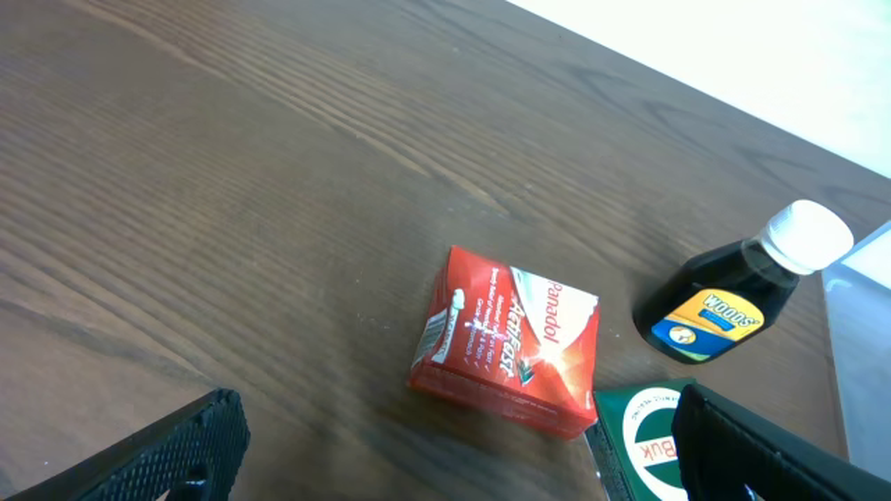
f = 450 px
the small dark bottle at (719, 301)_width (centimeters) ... 4.7
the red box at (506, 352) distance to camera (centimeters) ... 20.8
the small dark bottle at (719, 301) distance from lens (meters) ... 0.234
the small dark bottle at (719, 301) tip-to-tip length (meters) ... 0.113
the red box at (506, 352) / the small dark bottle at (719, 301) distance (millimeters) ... 119
